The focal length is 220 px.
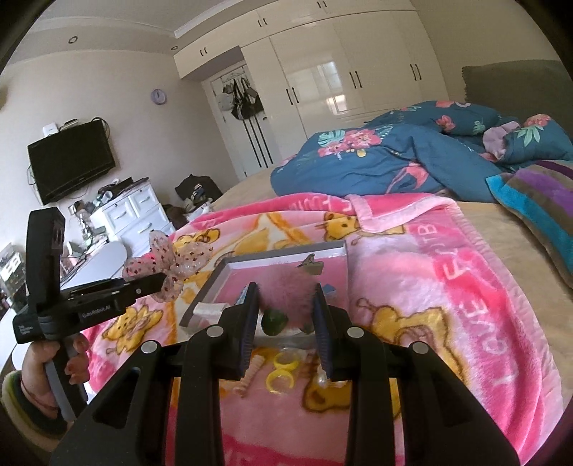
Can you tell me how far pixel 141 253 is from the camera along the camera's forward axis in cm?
138.3

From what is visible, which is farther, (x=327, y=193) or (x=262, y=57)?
(x=262, y=57)

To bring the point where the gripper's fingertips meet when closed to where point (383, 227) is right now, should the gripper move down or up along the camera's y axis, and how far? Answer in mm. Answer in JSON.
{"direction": "up", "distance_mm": 54}

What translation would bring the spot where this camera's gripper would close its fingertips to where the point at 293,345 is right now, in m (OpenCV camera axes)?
(0.012, 0.122, 0.161)

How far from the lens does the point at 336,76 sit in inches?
80.23

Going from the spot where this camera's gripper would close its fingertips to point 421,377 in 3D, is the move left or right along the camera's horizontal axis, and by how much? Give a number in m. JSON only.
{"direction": "right", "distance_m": 0.041}

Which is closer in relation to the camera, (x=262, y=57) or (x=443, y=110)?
(x=443, y=110)

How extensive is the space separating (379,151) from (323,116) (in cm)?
216.3

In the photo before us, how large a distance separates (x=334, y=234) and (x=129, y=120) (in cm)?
231.8

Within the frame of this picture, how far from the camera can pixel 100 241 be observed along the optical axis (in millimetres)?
1127

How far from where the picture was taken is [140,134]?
1.752 meters

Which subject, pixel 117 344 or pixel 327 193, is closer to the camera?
pixel 117 344

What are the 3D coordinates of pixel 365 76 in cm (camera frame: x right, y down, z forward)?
(94.7, -185.7, 194.7)

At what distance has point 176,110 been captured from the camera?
227.8cm

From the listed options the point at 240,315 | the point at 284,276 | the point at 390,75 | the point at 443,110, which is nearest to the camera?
the point at 240,315

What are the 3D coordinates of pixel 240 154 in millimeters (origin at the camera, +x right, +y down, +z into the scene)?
(-729, -1339, 3431)

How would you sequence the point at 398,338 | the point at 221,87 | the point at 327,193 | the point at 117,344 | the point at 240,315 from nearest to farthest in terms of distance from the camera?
1. the point at 240,315
2. the point at 398,338
3. the point at 117,344
4. the point at 327,193
5. the point at 221,87

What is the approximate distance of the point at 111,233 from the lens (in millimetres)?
1186

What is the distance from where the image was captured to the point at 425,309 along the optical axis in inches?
10.58

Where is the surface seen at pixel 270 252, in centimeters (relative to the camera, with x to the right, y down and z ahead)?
(-3.2, 3.9, 50.1)

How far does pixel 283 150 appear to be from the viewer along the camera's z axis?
2684 mm

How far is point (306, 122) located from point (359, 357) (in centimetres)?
277.7

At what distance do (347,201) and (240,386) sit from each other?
50.5 cm

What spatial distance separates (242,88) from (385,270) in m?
3.470

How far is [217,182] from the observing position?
306.3 centimetres

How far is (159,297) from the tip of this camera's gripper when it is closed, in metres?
0.157

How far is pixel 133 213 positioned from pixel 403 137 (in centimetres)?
171.5
